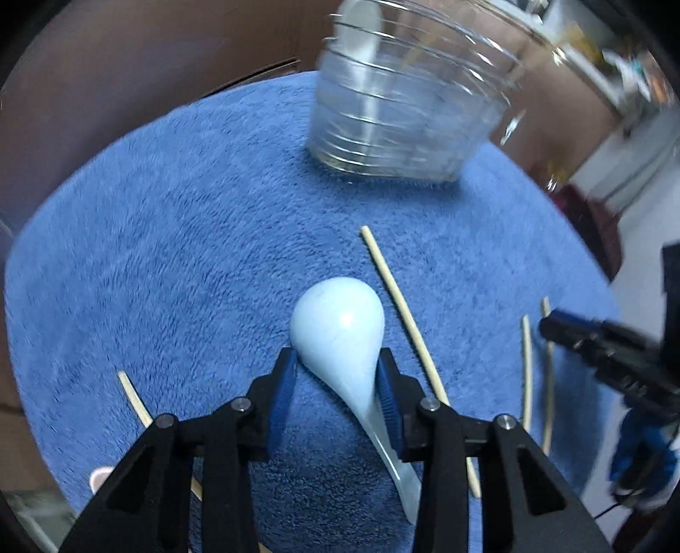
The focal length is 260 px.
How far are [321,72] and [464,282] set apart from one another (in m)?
0.165

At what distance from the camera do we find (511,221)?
8.08 inches

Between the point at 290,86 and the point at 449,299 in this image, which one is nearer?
the point at 449,299

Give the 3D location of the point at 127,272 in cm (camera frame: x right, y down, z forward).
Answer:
(-12.9, -0.9, 12.2)

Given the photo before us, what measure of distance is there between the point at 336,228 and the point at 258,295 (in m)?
0.063

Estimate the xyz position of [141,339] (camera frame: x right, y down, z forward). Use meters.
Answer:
(-0.106, 0.029, 0.111)

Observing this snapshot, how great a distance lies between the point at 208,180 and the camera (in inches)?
6.21

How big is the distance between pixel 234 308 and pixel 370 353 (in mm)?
72

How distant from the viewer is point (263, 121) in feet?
0.639

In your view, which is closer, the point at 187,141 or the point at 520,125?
the point at 187,141

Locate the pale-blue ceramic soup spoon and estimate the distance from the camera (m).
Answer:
[340,328], 0.113 m

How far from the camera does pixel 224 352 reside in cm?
11.9

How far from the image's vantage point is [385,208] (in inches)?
6.87

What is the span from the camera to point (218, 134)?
0.588 feet

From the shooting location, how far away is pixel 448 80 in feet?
0.321

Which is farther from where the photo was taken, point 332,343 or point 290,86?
point 290,86

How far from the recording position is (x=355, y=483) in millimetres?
104
